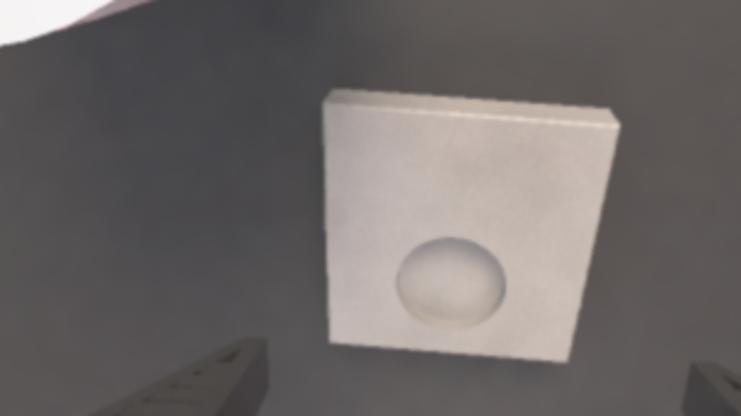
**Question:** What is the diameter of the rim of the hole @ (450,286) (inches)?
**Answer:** Approximately 1.1in

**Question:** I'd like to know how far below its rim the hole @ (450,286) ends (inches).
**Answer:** Approximately 0.2in

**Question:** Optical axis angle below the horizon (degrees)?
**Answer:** Approximately 63°

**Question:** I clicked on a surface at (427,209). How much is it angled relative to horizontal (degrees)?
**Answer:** Approximately 0°

